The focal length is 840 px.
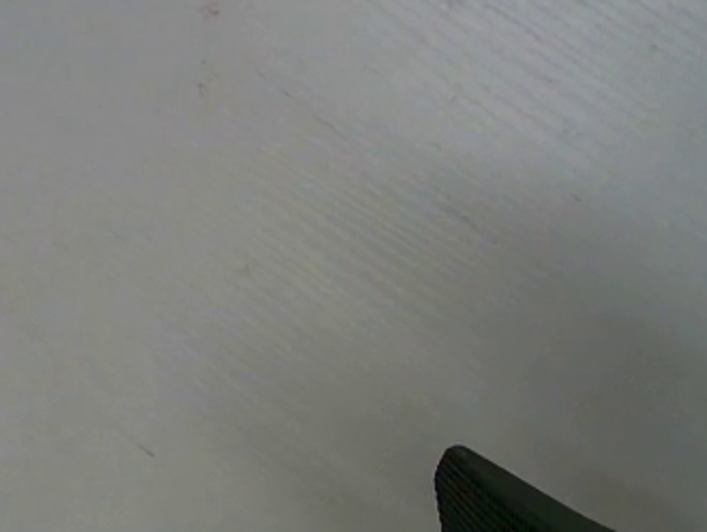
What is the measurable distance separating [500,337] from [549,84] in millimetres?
68

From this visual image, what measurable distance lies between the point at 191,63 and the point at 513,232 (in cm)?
10.8

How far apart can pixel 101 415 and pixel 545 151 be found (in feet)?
0.574

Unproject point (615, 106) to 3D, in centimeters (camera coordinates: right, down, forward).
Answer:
(6.4, -3.9, 22.5)

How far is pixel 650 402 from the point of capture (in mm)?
233

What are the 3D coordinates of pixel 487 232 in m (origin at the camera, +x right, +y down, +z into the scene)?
(0.036, -0.008, 0.240)

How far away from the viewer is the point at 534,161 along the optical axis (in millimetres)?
233

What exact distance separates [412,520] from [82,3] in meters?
0.194

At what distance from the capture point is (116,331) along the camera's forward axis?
11.25 inches

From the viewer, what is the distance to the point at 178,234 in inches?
10.67

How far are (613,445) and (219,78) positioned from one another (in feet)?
0.507

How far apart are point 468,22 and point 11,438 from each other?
22.3 cm

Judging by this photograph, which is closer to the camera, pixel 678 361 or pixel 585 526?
pixel 585 526

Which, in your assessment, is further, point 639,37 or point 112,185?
point 112,185

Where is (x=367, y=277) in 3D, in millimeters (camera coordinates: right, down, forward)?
(3, 4, 253)

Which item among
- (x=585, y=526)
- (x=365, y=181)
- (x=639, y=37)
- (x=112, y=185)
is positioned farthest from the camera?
(x=112, y=185)

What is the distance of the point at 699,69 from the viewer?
0.218 meters

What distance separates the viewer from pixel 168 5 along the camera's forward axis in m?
0.259

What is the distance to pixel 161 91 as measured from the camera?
0.867 feet

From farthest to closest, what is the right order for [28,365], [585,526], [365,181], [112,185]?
[28,365], [112,185], [365,181], [585,526]

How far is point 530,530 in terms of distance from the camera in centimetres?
10.7

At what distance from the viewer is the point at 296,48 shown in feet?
0.816
